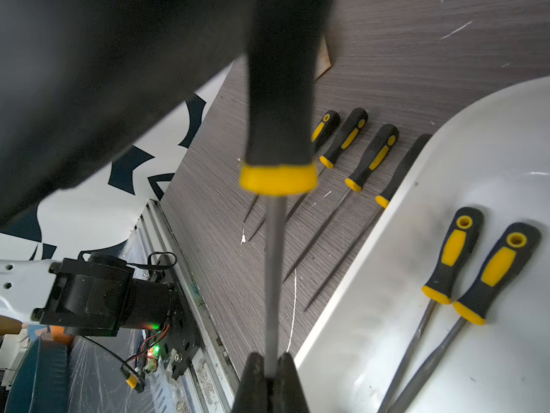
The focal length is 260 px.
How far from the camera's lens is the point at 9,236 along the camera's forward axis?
517 mm

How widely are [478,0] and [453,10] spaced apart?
0.059 feet

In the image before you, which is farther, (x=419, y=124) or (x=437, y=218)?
(x=419, y=124)

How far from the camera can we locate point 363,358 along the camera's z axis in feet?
0.591

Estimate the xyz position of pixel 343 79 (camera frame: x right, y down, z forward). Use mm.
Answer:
(80, -137, 307)

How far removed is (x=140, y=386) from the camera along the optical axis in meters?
0.347

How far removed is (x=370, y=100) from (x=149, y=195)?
533mm

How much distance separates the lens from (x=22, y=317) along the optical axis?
0.263 m

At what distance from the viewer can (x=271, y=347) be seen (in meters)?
0.077

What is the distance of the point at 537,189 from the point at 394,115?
0.406 ft

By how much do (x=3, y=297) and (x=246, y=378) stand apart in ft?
1.081

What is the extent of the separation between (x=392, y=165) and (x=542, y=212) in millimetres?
102

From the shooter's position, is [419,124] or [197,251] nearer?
[419,124]

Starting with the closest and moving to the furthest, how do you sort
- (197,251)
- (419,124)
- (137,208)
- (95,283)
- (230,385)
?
(419,124)
(230,385)
(95,283)
(197,251)
(137,208)

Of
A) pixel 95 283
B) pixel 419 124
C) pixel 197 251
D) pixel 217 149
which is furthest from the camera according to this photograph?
pixel 217 149

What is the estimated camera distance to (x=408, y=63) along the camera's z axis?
0.253 metres

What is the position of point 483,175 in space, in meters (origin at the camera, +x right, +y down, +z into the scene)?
(0.130, -0.018, 0.162)

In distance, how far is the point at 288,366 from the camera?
8.2 cm

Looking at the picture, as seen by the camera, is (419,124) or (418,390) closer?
(418,390)

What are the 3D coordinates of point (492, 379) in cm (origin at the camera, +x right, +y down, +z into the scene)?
(11.9, 8.8, 13.8)

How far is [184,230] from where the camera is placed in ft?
1.518

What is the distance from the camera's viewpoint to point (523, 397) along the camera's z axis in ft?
0.421

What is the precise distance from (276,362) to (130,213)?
2.090ft
